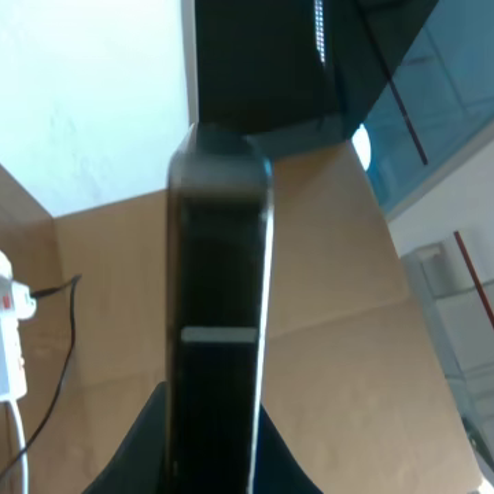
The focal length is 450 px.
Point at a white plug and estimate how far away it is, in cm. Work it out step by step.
Location: (6, 299)
Endpoints: (0, 251), (21, 395)
Size in pixels = √((21 − 0)² + (395 − 251)²) = 146 px
Real size ≈ 20.2 cm
Distance from the camera = focal length × real size / size in pixels = 450 × 20.2 / 146 = 62.3 cm
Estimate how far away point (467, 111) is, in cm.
257.0
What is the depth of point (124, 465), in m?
0.061
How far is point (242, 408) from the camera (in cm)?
6.1
